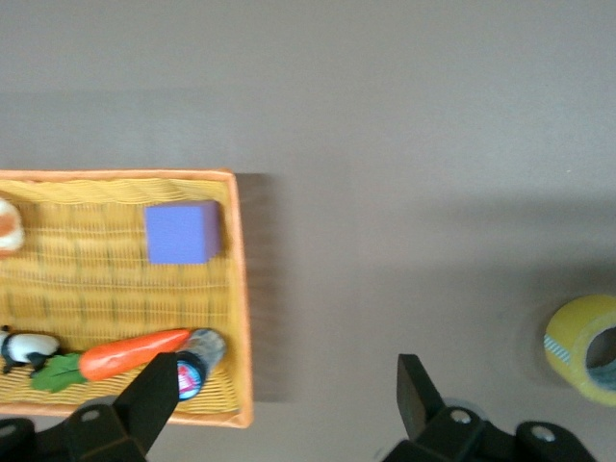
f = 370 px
Is the tape at pixel x=584, y=346 at less than 18 centimetres from the camera? Format: JSON
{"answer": false}
Compute the depth of the purple block at pixel x=180, y=233 in camera coordinates. I need it in centimeters. Format: JSON
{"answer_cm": 38.2}
80 centimetres: is the spot at x=34, y=74 farther than that from the camera? Format: JSON
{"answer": false}
Checking: how far is the carrot at pixel x=135, y=353 from my camera right now, in centimeters? Format: JSON
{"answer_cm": 44.3}
how far between the purple block at pixel x=180, y=233 and the spot at x=147, y=93
I need it in centimeters. Format: JSON
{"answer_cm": 18.0}
